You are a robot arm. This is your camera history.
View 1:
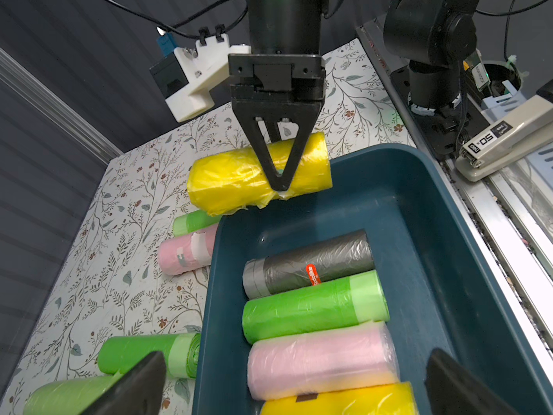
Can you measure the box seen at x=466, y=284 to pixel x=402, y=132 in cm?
23.3

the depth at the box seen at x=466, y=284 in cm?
20.5

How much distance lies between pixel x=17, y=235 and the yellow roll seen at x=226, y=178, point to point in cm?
56.5

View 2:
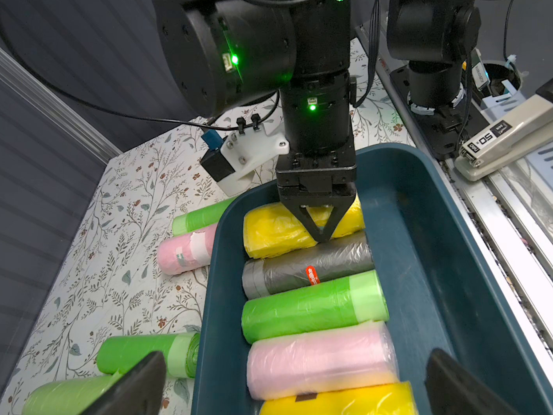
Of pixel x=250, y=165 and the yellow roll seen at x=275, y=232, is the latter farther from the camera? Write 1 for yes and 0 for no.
1

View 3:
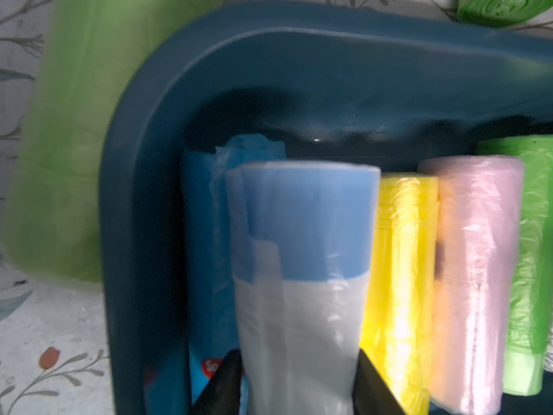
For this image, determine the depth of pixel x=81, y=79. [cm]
8.2

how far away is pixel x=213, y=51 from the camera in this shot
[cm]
6.7

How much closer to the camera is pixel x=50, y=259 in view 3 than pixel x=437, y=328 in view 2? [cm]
14.8

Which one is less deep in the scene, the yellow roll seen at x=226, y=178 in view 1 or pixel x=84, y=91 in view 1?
yellow roll seen at x=226, y=178 in view 1

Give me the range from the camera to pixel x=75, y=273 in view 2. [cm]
53.6

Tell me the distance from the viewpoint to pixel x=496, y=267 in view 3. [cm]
12.2

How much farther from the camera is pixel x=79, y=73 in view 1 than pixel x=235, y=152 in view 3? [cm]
55.2

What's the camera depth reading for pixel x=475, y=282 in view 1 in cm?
19.2

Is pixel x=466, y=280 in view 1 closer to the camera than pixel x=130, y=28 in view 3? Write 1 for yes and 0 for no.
0

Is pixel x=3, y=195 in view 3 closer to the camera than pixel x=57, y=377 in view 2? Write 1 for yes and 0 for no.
1

